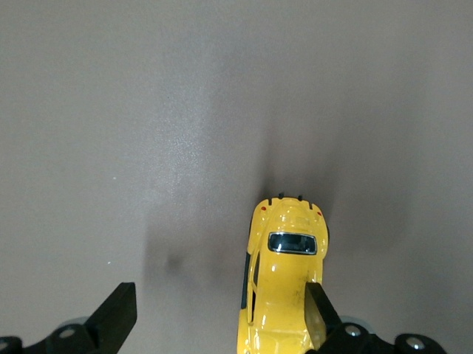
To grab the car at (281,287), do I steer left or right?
right
